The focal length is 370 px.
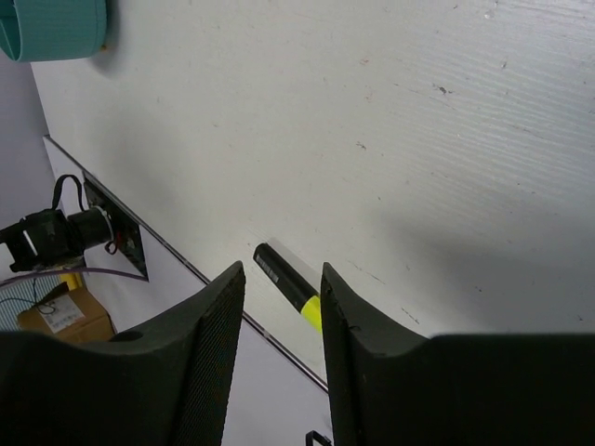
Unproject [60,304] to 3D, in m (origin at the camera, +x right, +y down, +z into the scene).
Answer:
(-0.630, 0.201, 0.958)

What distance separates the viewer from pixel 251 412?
20.72 inches

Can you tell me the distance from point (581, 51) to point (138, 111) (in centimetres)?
43.0

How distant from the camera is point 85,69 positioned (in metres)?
0.500

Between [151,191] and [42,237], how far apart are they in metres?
0.186

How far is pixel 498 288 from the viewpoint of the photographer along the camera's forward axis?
0.212 meters

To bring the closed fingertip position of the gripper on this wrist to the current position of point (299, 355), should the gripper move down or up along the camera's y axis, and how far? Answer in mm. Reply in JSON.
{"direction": "down", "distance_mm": 118}

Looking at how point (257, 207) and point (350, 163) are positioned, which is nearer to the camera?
point (350, 163)

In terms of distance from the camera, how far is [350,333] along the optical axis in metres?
0.078

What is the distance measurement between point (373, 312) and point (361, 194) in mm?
172

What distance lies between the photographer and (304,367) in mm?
386

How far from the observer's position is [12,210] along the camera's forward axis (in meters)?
0.785

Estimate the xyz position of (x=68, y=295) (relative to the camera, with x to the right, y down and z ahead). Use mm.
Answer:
(-629, 185, 988)

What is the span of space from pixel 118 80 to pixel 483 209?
1.448 ft

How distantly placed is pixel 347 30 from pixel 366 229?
0.428 ft

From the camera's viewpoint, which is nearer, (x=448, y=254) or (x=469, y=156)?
(x=469, y=156)

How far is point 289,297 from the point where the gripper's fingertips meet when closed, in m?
0.190

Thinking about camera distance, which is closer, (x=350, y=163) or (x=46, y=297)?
(x=350, y=163)

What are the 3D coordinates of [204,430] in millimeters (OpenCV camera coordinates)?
(-22, 48, 85)

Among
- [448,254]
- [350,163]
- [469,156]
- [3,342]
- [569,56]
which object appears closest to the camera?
[3,342]

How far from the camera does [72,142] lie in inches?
26.05

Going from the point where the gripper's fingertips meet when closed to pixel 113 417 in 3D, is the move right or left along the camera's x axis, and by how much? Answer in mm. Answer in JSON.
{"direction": "left", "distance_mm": 19}

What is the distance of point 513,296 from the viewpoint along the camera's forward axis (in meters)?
0.207

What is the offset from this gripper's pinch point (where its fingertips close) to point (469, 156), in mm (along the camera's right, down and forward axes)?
(99, -56, 47)

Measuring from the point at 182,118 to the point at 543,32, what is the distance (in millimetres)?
317

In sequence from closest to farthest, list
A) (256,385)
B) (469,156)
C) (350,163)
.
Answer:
(469,156) < (350,163) < (256,385)

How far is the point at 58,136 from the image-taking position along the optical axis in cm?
70.4
